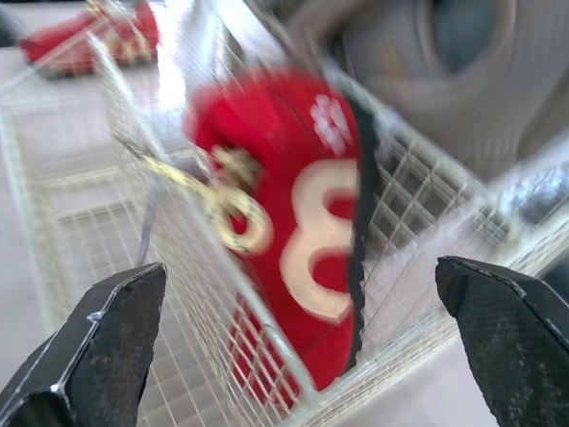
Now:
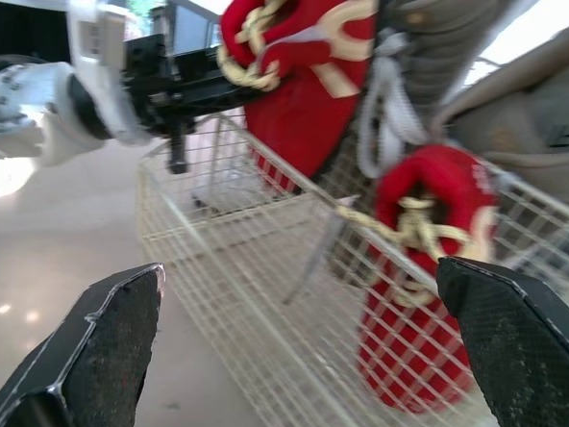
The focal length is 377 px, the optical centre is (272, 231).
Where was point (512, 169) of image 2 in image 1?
[395, 104]
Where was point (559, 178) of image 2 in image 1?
[449, 118]
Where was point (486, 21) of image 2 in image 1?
out of view
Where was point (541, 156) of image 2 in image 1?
[427, 82]
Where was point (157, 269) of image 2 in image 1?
on the gripper
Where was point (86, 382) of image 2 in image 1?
on the gripper
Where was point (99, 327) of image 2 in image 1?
on the gripper
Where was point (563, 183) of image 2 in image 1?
[454, 126]
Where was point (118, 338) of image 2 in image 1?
on the gripper
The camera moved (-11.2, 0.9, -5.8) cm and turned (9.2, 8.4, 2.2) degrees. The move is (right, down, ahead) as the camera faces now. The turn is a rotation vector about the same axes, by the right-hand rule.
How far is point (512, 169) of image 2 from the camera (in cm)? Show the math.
Same point in image 1: (395, 104)
Lens distortion: small
Without the rotation = (395, 104) rotated by (-9.2, -8.4, -2.2) degrees = (329, 168)
Disparity in x = 329 - 512 = -183 px
Pixels from centre = 329 - 272 = 57 px
Depth = (focal length × move right - pixels from centre × move ahead) / disparity = (377 × (-11.2) - 57 × (-5.8)) / (-183) = (-4222.4 - (-330.6)) / (-183) = -3891.8 / (-183) = 21.3 cm
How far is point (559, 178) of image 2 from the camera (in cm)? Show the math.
Same point in image 1: (449, 118)
Lens distortion: too large to triangulate
Estimated depth ≈ 19.5 cm
